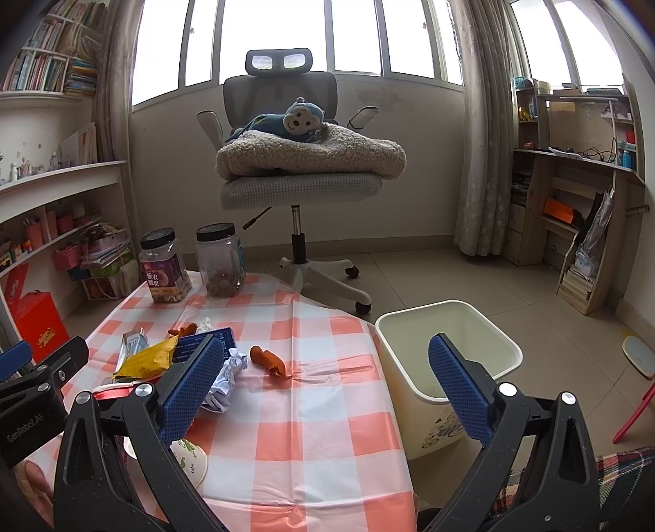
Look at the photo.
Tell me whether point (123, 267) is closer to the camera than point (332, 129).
No

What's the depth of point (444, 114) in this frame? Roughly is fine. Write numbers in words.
One thousand two hundred twenty-four millimetres

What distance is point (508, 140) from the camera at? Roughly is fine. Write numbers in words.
One thousand twenty millimetres

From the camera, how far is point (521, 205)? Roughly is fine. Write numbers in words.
One thousand one hundred thirty-nine millimetres

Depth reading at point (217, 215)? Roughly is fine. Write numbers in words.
One thousand three hundred twenty-four millimetres

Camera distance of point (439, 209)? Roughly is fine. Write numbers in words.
One thousand four hundred fifty-eight millimetres

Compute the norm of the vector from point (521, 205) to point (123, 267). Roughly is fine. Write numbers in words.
Two thousand three hundred sixteen millimetres

